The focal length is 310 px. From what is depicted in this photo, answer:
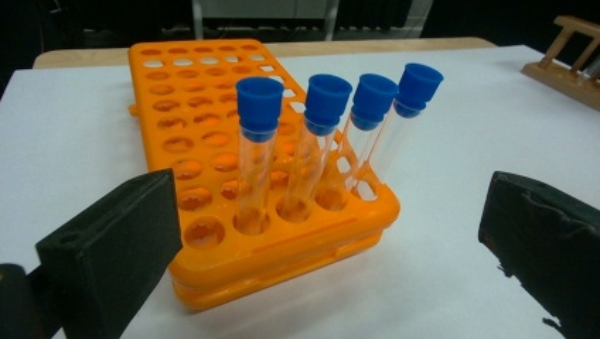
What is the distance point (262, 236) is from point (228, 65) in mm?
180

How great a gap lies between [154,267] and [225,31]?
217.8 centimetres

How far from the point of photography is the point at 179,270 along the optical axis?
0.130m

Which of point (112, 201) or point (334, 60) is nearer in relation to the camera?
point (112, 201)

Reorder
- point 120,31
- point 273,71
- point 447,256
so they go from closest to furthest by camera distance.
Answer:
point 447,256 → point 273,71 → point 120,31

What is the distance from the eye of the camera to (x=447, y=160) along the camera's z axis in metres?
0.291

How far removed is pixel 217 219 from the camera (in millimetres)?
149

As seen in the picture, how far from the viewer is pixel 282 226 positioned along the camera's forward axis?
0.151 metres

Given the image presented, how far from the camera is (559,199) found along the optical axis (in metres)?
0.067

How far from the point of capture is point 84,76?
31.5 centimetres

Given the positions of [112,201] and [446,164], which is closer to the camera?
[112,201]

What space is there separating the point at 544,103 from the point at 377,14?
2.308 metres

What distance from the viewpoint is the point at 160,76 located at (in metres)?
0.246

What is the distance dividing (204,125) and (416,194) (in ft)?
0.568

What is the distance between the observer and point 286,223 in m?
0.153

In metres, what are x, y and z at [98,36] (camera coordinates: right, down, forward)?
(-1.129, -0.752, 1.704)

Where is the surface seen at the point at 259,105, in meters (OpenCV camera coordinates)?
(-0.013, -0.021, 0.097)

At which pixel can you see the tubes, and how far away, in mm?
(258, 106), 97 mm
